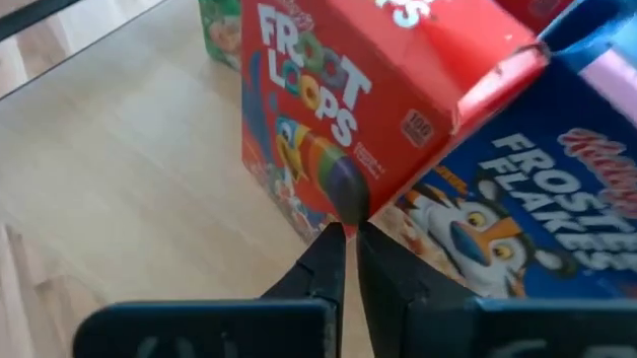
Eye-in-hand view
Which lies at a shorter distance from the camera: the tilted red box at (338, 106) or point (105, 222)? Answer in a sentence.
The nearer one is the tilted red box at (338, 106).
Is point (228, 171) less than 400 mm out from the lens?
yes
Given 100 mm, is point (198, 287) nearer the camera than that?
no
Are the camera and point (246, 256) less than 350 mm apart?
yes
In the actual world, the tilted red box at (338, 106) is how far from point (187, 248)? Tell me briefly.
Estimated: 112 mm.
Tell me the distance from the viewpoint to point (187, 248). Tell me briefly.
Maybe 160 mm.
